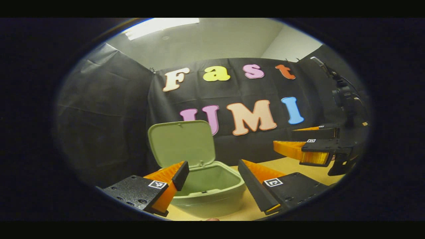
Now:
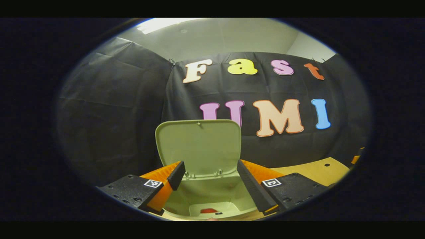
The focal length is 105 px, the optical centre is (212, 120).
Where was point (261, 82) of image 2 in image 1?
[233, 86]
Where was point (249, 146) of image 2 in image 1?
[227, 144]
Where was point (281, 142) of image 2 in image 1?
[256, 138]
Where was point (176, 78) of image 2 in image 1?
[157, 87]
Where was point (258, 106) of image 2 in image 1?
[232, 108]
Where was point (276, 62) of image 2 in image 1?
[247, 66]
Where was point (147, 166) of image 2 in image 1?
[140, 169]
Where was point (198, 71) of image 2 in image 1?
[176, 80]
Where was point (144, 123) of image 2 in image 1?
[131, 131]
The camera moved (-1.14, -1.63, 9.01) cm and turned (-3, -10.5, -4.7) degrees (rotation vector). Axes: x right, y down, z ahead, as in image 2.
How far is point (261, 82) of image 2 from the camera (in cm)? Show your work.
Match in image 1: (233, 86)
Lens distortion: too large to triangulate
Estimated depth: about 66.4 cm
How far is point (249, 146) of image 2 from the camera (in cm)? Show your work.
Match in image 1: (227, 144)
Lens distortion: too large to triangulate
Estimated depth: about 66.7 cm
